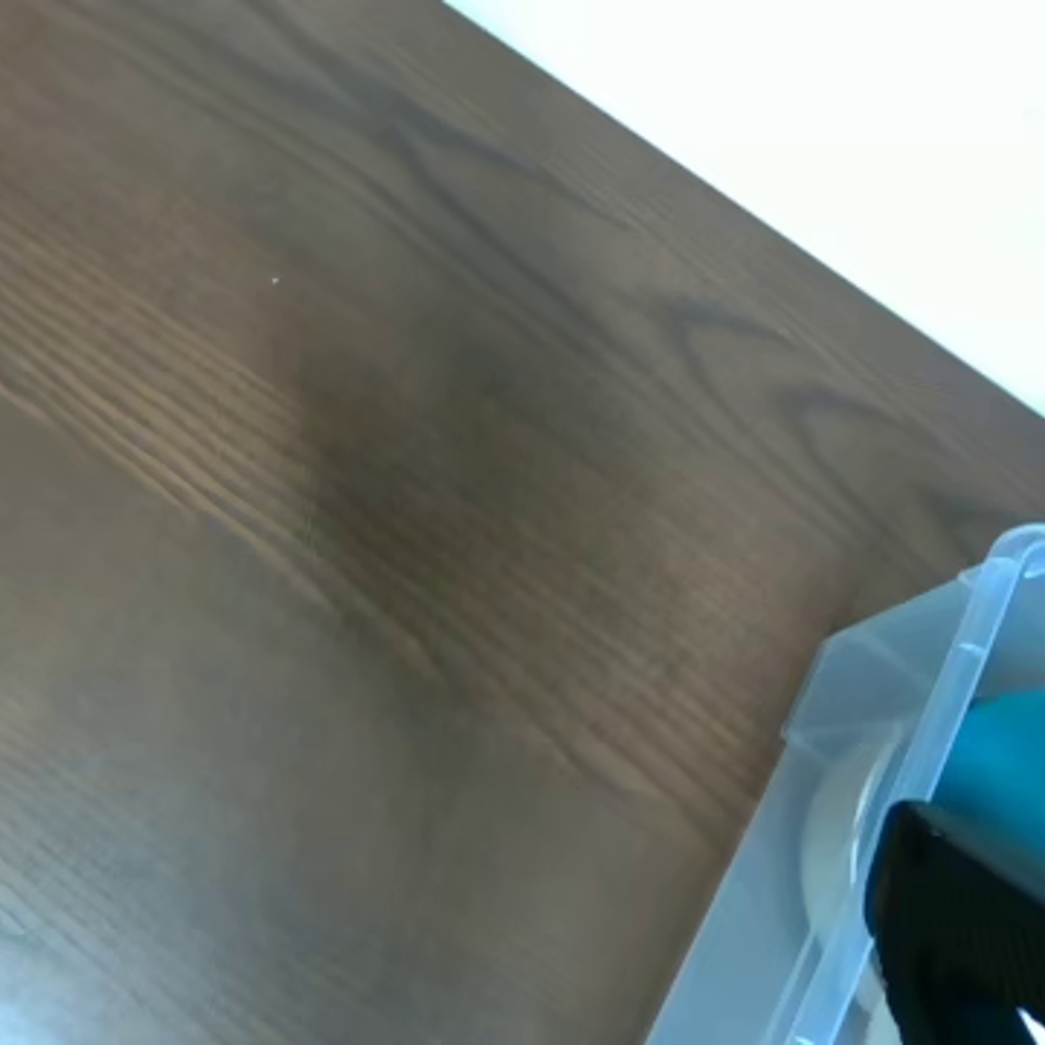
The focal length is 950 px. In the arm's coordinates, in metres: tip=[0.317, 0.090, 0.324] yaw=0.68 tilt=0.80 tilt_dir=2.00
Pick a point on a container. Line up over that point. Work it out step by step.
Container: pixel (1043, 619)
Where the gripper would land: (200, 830)
Error right in the image ≈ 0.351 m
Error up in the image ≈ 0.090 m
Image right, in the arm's axes = (cos(yaw), sin(yaw)) = (cos(0.68), sin(0.68)) = (0.778, 0.629)
Image up, in the arm's axes = (-sin(yaw), cos(yaw)) = (-0.629, 0.778)
Move = error right · image right + error up · image up = 0.351 · (0.778, 0.629) + 0.090 · (-0.629, 0.778) = (0.216, 0.291) m
Goal = tip + move = (0.317, 0.090) + (0.216, 0.291) = (0.533, 0.381) m
Distance to move = √(0.216² + 0.291²) = 0.362 m
Already lined up (within 0.02 m)? 0.362 ≥ 0.02, so no
